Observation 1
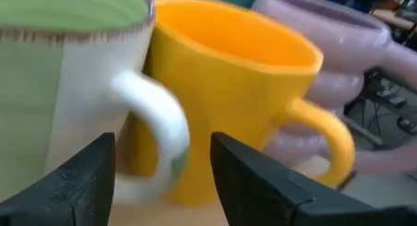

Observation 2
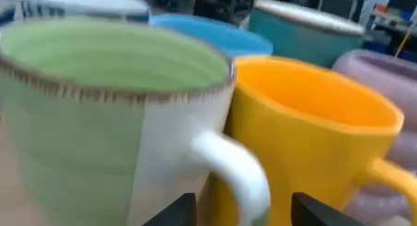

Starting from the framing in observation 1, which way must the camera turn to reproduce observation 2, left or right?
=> left
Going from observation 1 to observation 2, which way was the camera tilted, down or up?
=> up
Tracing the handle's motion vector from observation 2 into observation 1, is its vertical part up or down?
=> up
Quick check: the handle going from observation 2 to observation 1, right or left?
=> left
